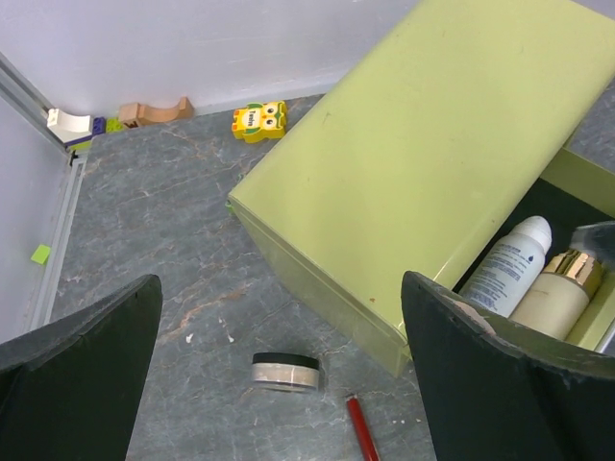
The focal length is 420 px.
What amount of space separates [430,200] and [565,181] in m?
0.24

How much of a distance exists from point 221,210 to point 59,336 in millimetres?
429

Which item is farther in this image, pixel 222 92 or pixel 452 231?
pixel 222 92

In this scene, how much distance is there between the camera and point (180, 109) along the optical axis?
0.60m

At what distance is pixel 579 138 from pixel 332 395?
0.39 m

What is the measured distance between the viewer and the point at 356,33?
0.53m

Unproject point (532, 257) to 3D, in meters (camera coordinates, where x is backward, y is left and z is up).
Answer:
(-0.363, -0.191, -0.023)

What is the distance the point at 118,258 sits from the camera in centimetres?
50.2

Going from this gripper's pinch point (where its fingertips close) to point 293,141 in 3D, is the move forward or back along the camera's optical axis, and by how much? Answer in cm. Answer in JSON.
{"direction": "forward", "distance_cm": 13.3}

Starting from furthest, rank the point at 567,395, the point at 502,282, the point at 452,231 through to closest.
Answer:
1. the point at 502,282
2. the point at 452,231
3. the point at 567,395

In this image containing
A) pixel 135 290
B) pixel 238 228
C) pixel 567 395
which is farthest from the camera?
pixel 238 228

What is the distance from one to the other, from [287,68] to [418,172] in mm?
368

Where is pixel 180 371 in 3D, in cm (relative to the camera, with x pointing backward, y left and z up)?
(-42.7, 13.4, -14.8)

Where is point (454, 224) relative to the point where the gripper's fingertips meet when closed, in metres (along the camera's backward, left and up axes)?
(-0.108, -0.099, 0.023)

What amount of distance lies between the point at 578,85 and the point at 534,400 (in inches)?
11.37

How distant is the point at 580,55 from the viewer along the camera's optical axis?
297 millimetres

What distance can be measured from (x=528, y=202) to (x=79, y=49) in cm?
56.6

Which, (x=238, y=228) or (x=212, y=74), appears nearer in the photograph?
(x=238, y=228)

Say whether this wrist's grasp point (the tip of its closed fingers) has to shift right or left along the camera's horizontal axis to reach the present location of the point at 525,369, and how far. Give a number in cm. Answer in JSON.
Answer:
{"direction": "right", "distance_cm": 4.9}

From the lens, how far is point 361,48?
54.8 cm

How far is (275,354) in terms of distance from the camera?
35.8 cm

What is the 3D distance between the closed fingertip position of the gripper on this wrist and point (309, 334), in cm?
28.7

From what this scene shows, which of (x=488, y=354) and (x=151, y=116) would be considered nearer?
(x=488, y=354)

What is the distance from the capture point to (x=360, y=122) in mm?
284

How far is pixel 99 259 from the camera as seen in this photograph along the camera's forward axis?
508mm

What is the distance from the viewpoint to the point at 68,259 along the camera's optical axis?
1.692 feet

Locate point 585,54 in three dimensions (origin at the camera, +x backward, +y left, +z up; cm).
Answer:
(-29.7, -19.3, 12.2)
